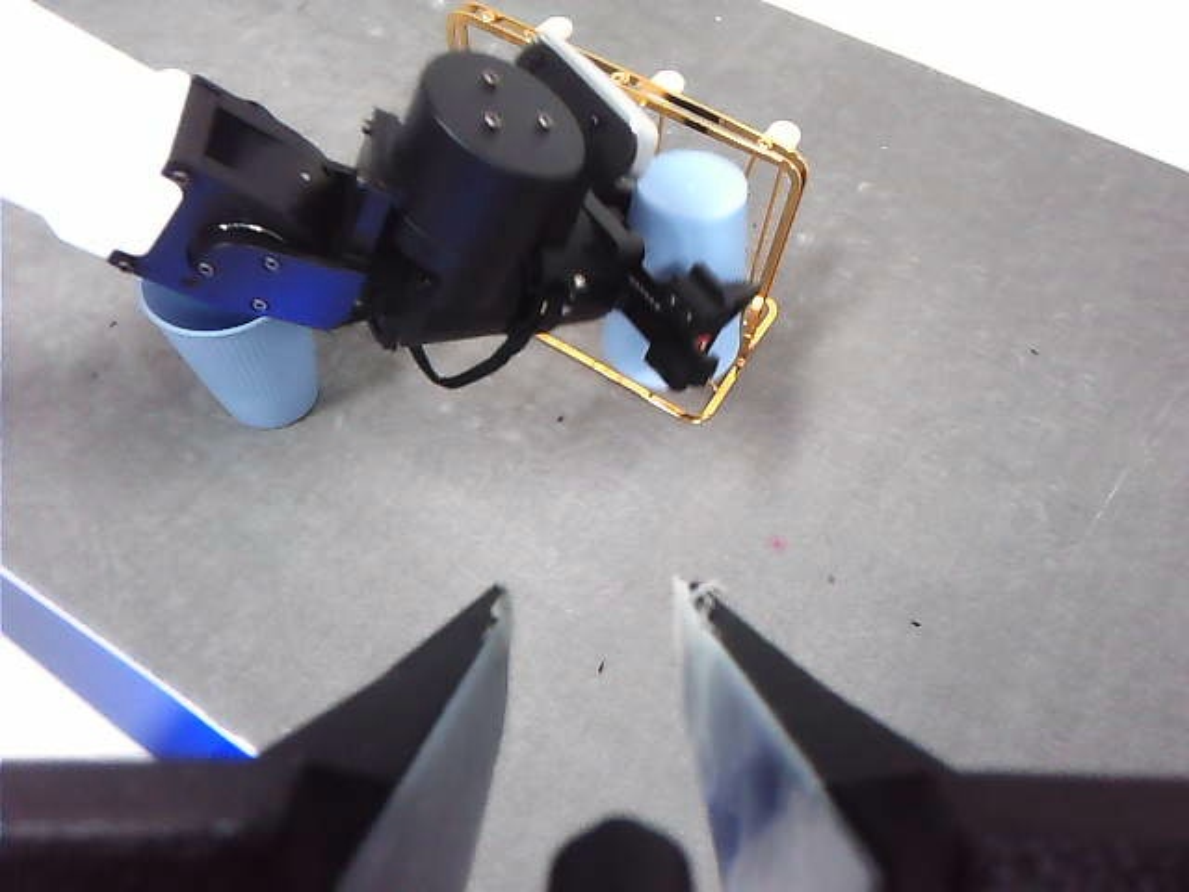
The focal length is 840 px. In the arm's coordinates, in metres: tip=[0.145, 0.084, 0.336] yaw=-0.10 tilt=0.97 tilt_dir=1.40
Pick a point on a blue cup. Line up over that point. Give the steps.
Blue cup: pixel (253, 361)
Where the gripper would land: (528, 878)
Error right in the image ~ -0.164 m
Error up in the image ~ 0.236 m
Image right, in the arm's axes = (cos(yaw), sin(yaw)) = (cos(-0.10), sin(-0.10)) = (0.995, -0.100)
Image up, in the arm's axes = (-sin(yaw), cos(yaw)) = (0.100, 0.995)
Move = error right * image right + error up * image up = -0.164 * (0.995, -0.100) + 0.236 * (0.100, 0.995) = (-0.140, 0.251) m
New position = tip + move = (0.145, 0.084) + (-0.140, 0.251) = (0.005, 0.335) m
Length of the move = sqrt((-0.140)**2 + 0.251**2) = 0.287 m
Lined up already (within 0.02 m)? 0.287 >= 0.02, so no
